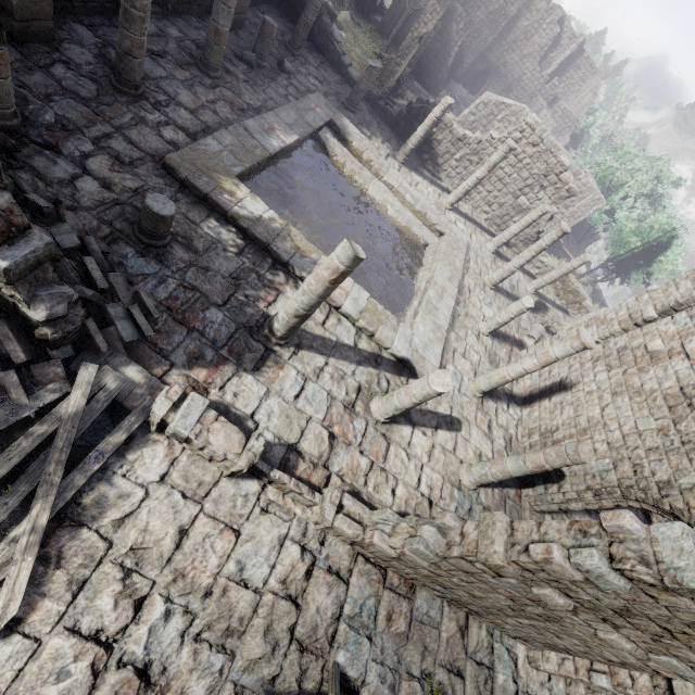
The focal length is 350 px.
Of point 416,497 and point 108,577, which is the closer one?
point 108,577

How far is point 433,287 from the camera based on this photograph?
43.7 ft

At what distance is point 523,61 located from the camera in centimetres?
3888

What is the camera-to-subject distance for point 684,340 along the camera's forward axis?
10.5m

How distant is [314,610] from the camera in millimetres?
6328

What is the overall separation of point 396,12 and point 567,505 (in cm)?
5075

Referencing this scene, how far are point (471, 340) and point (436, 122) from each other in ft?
34.1

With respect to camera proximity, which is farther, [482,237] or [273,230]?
[482,237]

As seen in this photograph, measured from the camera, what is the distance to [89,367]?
18.5ft

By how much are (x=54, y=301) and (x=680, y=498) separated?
1329 cm

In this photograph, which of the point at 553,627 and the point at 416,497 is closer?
the point at 553,627

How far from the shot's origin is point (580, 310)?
2281 cm

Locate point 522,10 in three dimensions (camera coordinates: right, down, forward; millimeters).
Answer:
(18295, -35174, 36250)

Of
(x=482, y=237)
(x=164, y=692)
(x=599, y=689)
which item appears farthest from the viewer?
(x=482, y=237)

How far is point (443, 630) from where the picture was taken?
7.57 meters

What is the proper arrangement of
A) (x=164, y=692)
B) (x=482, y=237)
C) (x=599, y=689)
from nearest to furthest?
(x=164, y=692) < (x=599, y=689) < (x=482, y=237)

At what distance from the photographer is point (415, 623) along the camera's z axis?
7.31 meters

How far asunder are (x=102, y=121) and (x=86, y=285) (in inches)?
200

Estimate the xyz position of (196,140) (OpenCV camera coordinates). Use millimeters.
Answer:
(-4284, -5851, 9828)

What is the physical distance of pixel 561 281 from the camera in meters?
22.0

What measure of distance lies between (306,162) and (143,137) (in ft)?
19.1

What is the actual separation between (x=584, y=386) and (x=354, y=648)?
11.0 m

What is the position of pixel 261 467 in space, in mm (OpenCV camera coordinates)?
(-1586, 2204, 6383)
